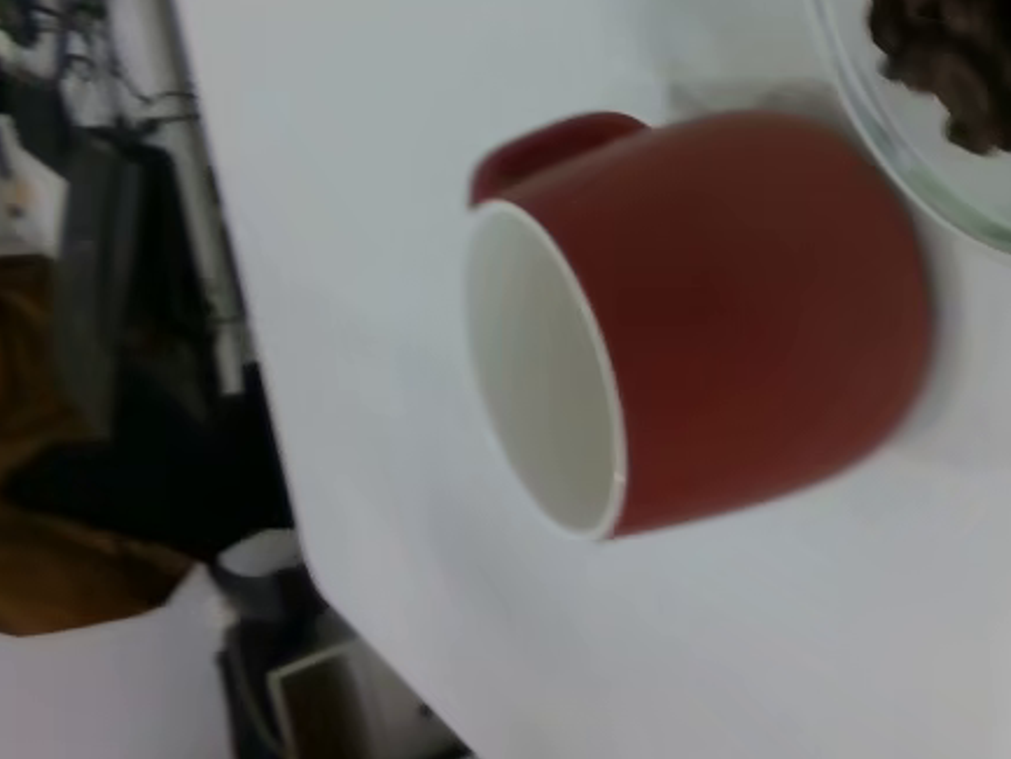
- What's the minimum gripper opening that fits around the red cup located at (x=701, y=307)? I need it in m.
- Roughly 0.111 metres.
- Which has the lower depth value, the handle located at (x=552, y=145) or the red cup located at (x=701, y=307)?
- the red cup
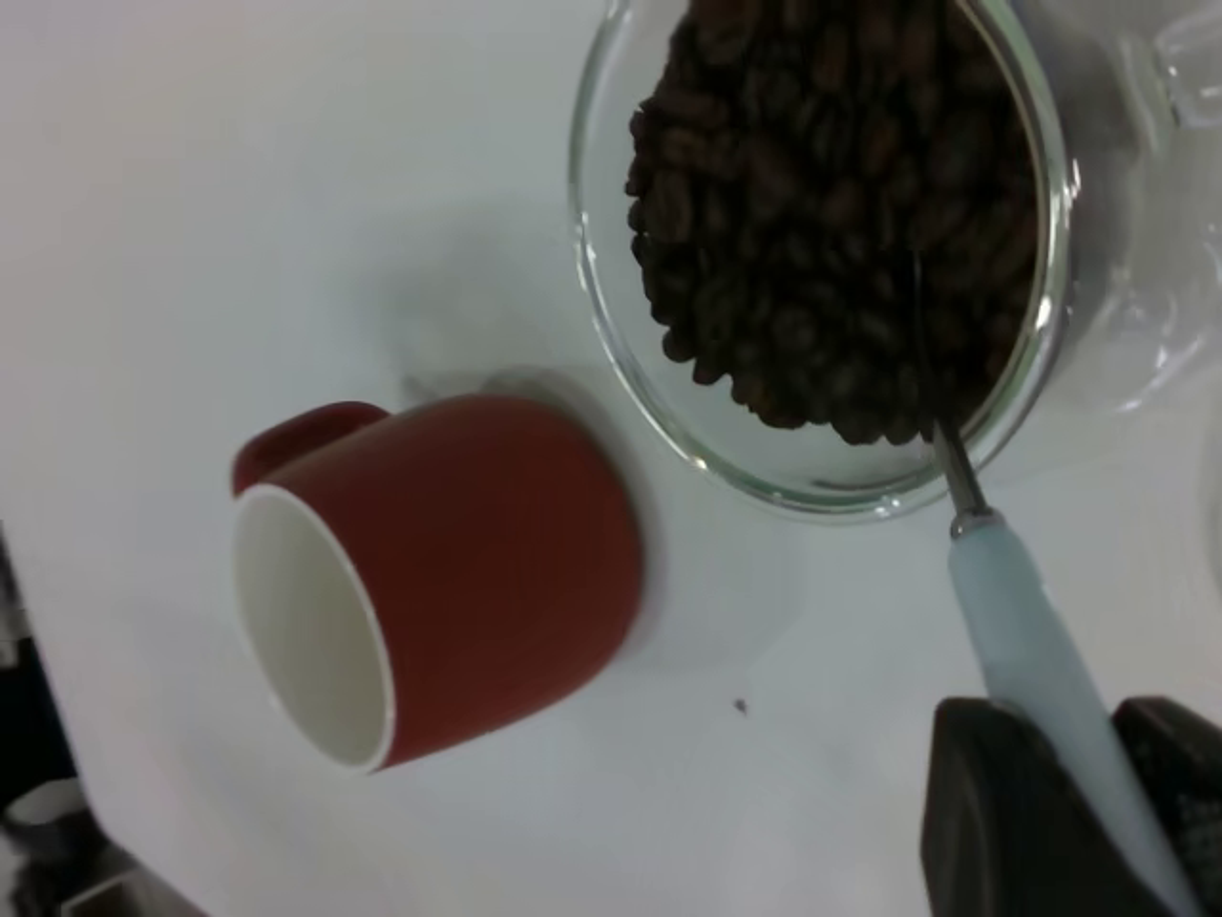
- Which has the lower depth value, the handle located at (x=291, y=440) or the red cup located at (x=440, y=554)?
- the red cup
